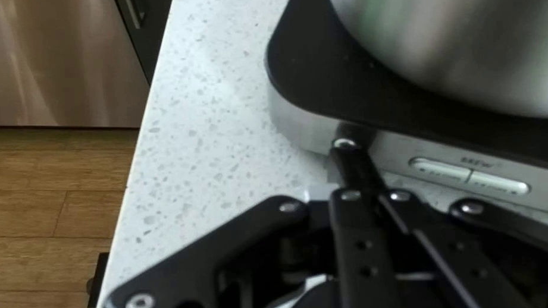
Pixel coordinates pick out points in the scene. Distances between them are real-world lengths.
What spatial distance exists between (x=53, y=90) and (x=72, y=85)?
0.190ft

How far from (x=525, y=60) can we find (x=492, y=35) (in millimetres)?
14

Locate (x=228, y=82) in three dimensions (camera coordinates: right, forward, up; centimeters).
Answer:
(-2.3, 21.9, 3.6)

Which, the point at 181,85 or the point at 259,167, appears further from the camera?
the point at 181,85

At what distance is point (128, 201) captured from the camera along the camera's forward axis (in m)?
0.18

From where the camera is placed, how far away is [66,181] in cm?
121.3

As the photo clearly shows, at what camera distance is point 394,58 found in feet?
0.52

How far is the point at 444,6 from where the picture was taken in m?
0.13

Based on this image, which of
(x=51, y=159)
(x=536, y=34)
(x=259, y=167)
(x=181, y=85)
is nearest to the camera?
(x=536, y=34)

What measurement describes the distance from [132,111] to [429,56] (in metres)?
1.12

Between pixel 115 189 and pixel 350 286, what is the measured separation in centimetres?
120.2

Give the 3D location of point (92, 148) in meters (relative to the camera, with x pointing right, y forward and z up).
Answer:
(-0.529, 1.267, 0.015)

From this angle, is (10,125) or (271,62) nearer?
(271,62)

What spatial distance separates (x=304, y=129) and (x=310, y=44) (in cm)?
3.6

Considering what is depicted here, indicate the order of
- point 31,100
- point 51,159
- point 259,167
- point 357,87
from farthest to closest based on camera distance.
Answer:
point 51,159, point 31,100, point 259,167, point 357,87

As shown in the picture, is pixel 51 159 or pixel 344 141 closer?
pixel 344 141

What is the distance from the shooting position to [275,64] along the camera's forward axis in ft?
0.57

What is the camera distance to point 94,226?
114.2 cm

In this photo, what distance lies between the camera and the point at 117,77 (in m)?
1.05

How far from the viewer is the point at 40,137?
129.1 centimetres

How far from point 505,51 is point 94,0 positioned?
0.88m

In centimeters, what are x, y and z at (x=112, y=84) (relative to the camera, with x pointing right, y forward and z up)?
(-40.3, 107.8, 17.5)

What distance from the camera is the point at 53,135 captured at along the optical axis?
1290mm
